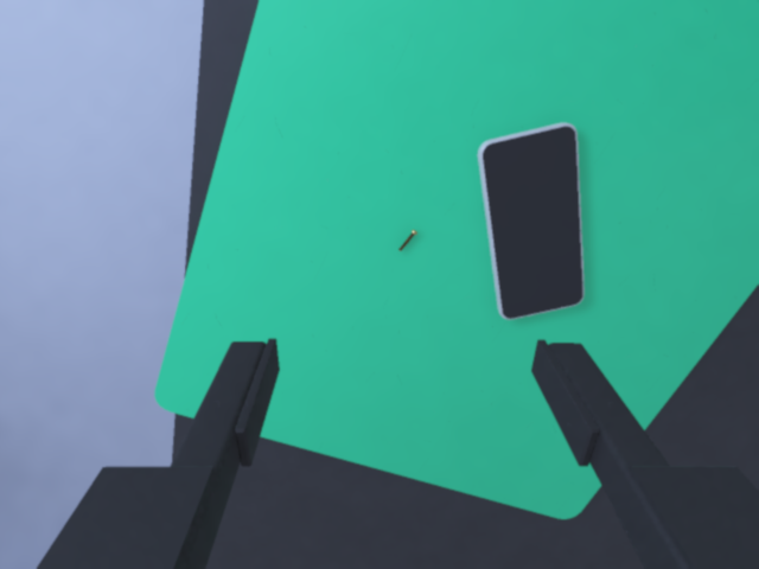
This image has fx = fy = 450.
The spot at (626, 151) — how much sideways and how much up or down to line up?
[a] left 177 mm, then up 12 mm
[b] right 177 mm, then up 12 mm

[b]

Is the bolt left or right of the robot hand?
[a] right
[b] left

[a]

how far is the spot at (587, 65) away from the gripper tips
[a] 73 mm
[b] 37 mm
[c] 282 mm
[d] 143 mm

[c]

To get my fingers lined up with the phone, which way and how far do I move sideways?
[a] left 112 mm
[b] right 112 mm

[b]

